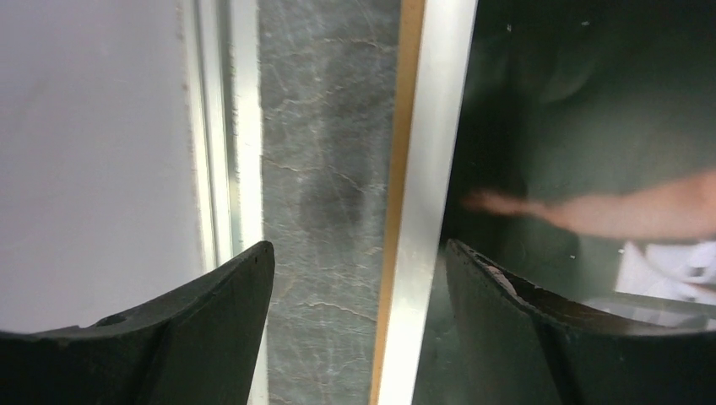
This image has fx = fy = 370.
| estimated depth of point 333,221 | 17 cm |
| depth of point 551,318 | 7 cm |
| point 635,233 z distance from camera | 13 cm |
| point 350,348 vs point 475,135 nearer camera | point 475,135 |
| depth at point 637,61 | 11 cm |
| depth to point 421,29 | 13 cm |
